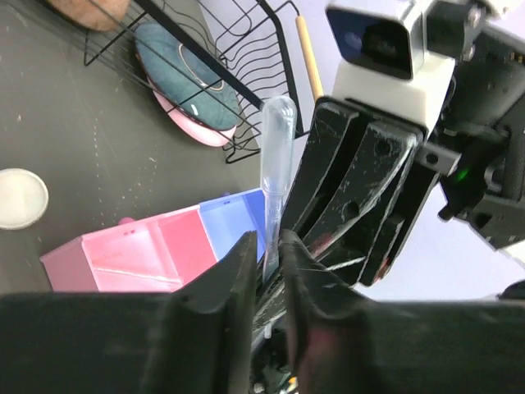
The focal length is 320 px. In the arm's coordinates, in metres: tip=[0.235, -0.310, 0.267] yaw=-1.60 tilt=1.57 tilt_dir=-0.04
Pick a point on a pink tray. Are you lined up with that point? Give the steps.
Pink tray: at (157, 254)
Spot straight below the gripper: (25, 332)
Gap right in the picture ≈ 0.100 m
Gap up in the picture ≈ 0.119 m
Picture right, in the arm's axes = (cos(yaw), sin(yaw)) = (cos(-1.60), sin(-1.60)) = (-0.029, -1.000)
Picture up, in the arm's axes = (-sin(yaw), cos(yaw)) = (1.000, -0.029)
Move = gap right × picture right + gap up × picture up = 0.100 × (-0.029, -1.000) + 0.119 × (1.000, -0.029) = (0.116, -0.103) m
Target = tip + move = (0.235, -0.310) + (0.116, -0.103) = (0.351, -0.413) m
Distance to move = √(0.116² + (-0.103)²) = 0.155 m
Lined up (within 0.02 m)? 0.155 ≥ 0.02, so no
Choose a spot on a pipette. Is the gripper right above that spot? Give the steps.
Pipette: at (280, 111)
Spot straight below the gripper: (25, 332)
Gap right in the picture ≈ -0.050 m (measured parallel to the ground, though from here the point appears right of the landing spot)
Gap up in the picture ≈ 0.008 m
Picture right, in the arm's axes = (cos(yaw), sin(yaw)) = (cos(-1.60), sin(-1.60)) = (-0.029, -1.000)
Picture up, in the arm's axes = (-sin(yaw), cos(yaw)) = (1.000, -0.029)
Move = gap right × picture right + gap up × picture up = -0.050 × (-0.029, -1.000) + 0.008 × (1.000, -0.029) = (0.009, 0.050) m
Target = tip + move = (0.235, -0.310) + (0.009, 0.050) = (0.244, -0.260) m
Distance to move = √(0.009² + 0.050²) = 0.051 m
Lined up (within 0.02 m)? 0.051 ≥ 0.02, so no
